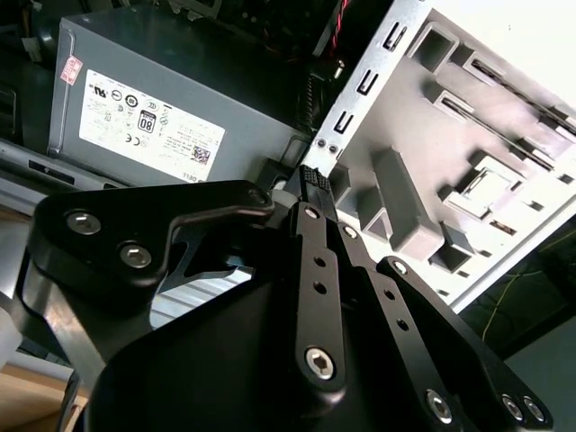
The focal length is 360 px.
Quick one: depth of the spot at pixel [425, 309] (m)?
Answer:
Maybe 0.106 m.
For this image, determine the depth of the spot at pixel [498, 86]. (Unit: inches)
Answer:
12.8 in from the camera.
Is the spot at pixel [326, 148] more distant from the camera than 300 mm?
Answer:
No
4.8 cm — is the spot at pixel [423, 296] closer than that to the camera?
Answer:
No
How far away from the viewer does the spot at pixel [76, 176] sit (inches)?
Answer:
8.3 in from the camera.
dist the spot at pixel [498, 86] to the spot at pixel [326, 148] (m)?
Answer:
It comes to 0.236 m.
